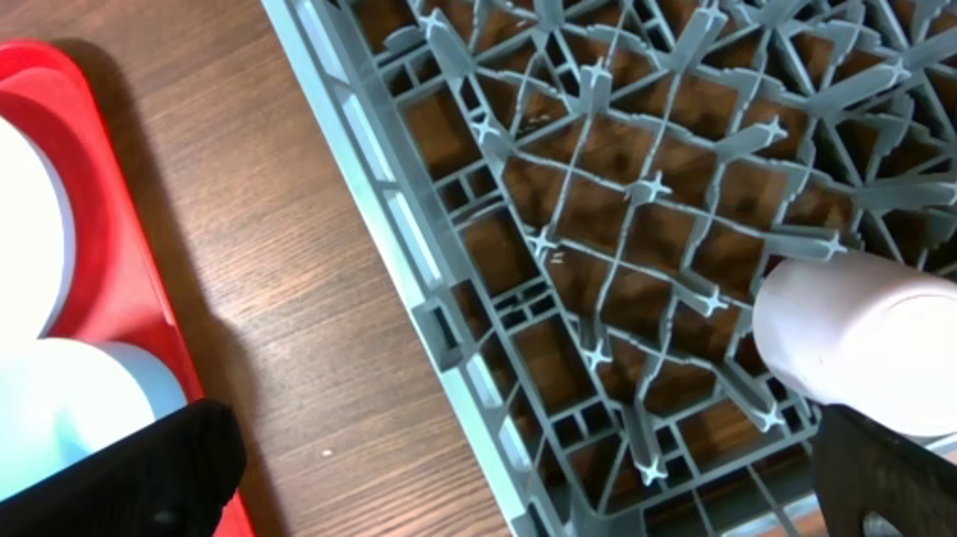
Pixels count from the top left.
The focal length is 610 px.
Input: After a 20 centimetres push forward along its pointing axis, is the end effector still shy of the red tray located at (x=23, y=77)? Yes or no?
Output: Yes.
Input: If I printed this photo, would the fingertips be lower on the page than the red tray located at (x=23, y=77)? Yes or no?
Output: Yes.
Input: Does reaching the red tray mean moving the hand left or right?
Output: Left.
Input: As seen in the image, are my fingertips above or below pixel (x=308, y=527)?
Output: Above.
